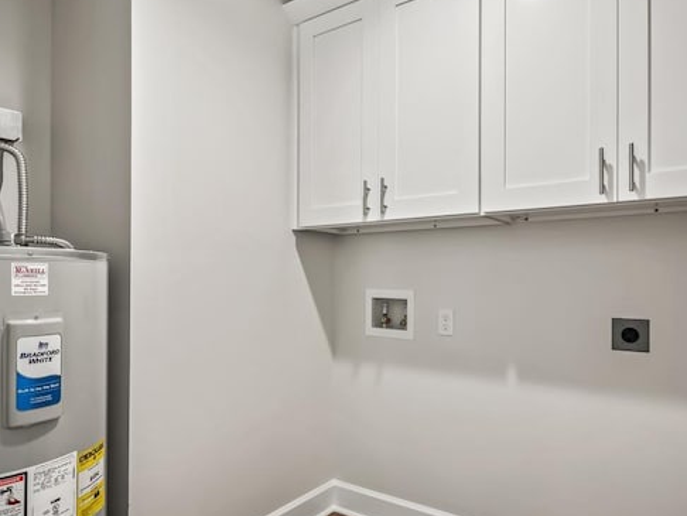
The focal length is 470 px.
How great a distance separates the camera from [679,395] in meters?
1.50

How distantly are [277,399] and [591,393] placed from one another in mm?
1255

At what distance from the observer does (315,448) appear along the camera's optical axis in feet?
7.35

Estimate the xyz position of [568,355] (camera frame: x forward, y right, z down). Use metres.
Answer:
(1.71, 0.84, 0.36)

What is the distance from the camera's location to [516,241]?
1840 millimetres

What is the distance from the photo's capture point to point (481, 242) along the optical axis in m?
1.92

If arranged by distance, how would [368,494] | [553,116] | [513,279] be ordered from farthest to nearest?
1. [368,494]
2. [513,279]
3. [553,116]

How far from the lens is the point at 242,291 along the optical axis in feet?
6.23

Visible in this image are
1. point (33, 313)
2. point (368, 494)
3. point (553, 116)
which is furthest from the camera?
point (368, 494)

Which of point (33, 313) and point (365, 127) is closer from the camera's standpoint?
point (33, 313)

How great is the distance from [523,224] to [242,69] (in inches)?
50.0

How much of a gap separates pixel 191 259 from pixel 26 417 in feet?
2.29

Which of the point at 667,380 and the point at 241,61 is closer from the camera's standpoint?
the point at 667,380

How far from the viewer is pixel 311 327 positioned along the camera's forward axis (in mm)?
2231

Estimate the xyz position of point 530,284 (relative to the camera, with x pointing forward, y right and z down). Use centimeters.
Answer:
(180, 73, 11)

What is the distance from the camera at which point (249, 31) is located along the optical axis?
1954 millimetres

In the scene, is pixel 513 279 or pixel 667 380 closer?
pixel 667 380

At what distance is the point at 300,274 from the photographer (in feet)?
7.15

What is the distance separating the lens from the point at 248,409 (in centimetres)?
191

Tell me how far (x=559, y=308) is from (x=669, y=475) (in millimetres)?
644

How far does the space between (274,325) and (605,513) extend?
1.44 m

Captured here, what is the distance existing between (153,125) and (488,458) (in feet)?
5.85

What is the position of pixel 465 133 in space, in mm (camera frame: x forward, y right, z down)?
(1662, 434, -438)
